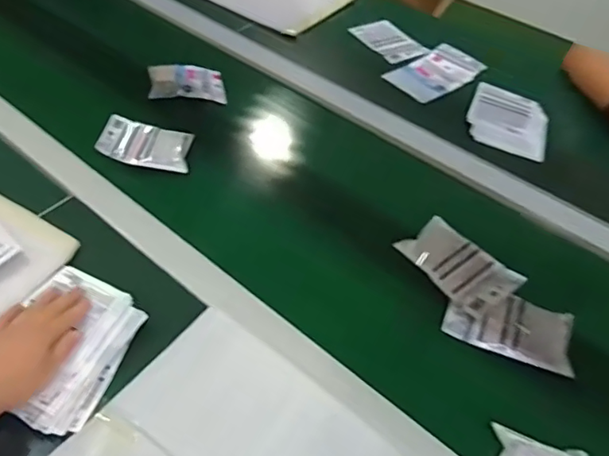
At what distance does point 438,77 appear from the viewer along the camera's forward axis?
105.3 cm

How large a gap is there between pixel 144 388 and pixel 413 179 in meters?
0.50

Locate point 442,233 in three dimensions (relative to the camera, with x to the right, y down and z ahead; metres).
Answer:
(0.175, 0.006, 0.775)

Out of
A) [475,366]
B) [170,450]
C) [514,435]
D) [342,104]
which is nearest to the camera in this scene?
[170,450]

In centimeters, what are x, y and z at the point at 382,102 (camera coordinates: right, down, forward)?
(12.8, -21.9, 98.6)

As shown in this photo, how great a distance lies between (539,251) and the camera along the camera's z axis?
0.80 m

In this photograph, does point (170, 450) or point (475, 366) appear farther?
point (475, 366)

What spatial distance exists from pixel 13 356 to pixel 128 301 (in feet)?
0.44

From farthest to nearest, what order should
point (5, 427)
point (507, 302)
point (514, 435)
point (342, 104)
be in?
point (342, 104), point (507, 302), point (514, 435), point (5, 427)

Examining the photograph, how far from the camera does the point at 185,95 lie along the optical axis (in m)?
0.90

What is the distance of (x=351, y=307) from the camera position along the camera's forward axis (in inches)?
33.53

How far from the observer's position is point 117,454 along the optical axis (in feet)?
1.69

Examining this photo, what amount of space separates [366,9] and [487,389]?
80.1cm

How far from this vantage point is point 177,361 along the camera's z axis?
58.3cm

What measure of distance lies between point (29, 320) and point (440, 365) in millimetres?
560

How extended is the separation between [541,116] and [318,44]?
407 mm

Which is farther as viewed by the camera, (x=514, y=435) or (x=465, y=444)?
(x=465, y=444)

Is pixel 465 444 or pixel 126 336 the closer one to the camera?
pixel 126 336

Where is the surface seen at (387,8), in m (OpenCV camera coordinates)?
(0.174, -0.485, 1.246)

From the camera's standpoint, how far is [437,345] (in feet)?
2.71

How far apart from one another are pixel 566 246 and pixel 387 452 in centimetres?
38.8

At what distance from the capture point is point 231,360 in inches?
23.84

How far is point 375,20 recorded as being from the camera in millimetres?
1189
